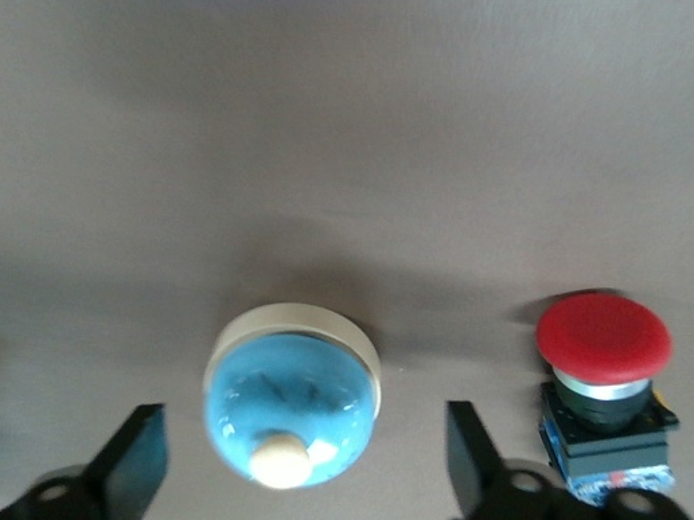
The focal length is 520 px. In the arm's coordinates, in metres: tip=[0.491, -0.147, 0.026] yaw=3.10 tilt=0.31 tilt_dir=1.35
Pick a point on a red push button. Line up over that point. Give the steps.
Red push button: pixel (605, 386)
Spot straight below the gripper: (305, 415)
Gap right in the picture ≈ 0.091 m
Gap up in the picture ≈ 0.014 m
Picture right, in the arm's axes = (cos(yaw), sin(yaw)) = (cos(3.10), sin(3.10)) = (-0.999, 0.042)
Picture up, in the arm's axes = (-sin(yaw), cos(yaw)) = (-0.042, -0.999)
Move = gap right * picture right + gap up * picture up = 0.091 * (-0.999, 0.042) + 0.014 * (-0.042, -0.999) = (-0.091, -0.010) m
Target = tip + move = (0.491, -0.147) + (-0.091, -0.010) = (0.400, -0.157) m
Distance to move = sqrt((-0.091)^2 + (-0.010)^2) = 0.092 m
Lined up before the move (within 0.02 m)? 0.092 >= 0.02, so no
